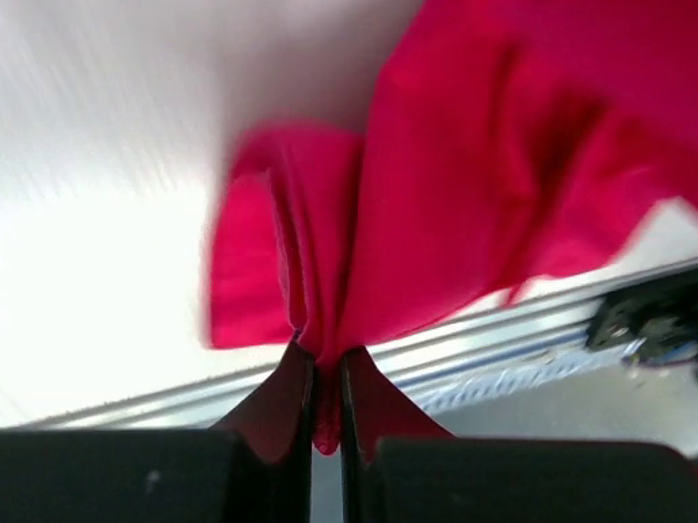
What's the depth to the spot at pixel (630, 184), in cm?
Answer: It's about 24.2 centimeters away.
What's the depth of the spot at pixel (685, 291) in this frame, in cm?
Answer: It's 38.7 centimeters away.
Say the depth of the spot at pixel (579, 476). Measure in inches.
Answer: Looks like 1.3 inches.
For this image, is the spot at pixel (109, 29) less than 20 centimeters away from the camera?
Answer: Yes
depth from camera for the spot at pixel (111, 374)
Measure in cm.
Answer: 28.5 centimeters from the camera.
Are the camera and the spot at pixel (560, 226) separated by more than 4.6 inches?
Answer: Yes
